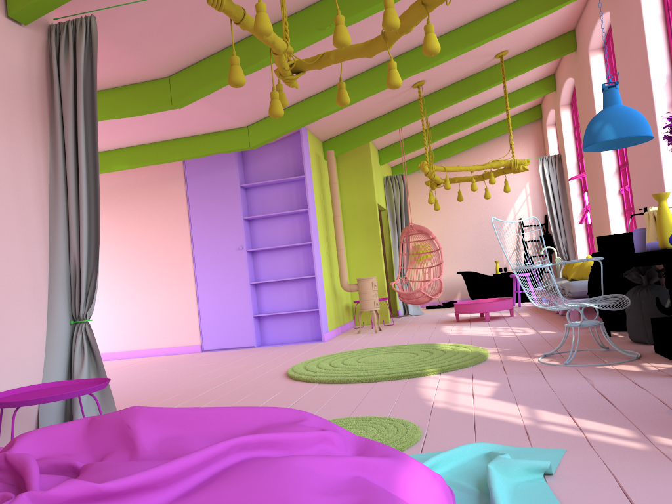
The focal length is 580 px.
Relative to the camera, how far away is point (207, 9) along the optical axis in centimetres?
471

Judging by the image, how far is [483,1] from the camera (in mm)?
6485

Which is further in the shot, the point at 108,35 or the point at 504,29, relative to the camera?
the point at 504,29

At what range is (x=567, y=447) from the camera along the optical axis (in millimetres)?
2573

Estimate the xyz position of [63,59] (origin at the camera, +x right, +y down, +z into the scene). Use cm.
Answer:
(-179, -131, 382)

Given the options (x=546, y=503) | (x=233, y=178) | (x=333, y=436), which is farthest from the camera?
(x=233, y=178)

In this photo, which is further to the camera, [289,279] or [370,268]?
[370,268]

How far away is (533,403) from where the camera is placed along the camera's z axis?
341cm

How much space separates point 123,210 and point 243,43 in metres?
4.34

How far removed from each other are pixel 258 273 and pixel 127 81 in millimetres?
3672

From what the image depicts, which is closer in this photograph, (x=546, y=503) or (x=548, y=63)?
(x=546, y=503)

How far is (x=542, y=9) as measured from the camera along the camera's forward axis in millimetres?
6722

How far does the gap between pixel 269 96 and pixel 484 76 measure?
12.2 feet

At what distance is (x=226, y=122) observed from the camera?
723 centimetres

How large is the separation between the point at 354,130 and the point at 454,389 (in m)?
6.02

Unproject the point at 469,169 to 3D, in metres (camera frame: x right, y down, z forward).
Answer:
(1.91, -1.28, 8.34)

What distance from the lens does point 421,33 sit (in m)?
6.71

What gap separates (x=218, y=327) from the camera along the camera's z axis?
8400mm

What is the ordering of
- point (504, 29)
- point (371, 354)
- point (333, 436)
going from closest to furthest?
point (333, 436) < point (371, 354) < point (504, 29)

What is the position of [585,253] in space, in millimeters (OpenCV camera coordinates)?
(4436, -90, 10338)

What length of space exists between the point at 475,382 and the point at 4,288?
10.2 feet

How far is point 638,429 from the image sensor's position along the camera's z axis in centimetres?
273

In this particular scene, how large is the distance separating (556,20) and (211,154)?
16.4ft
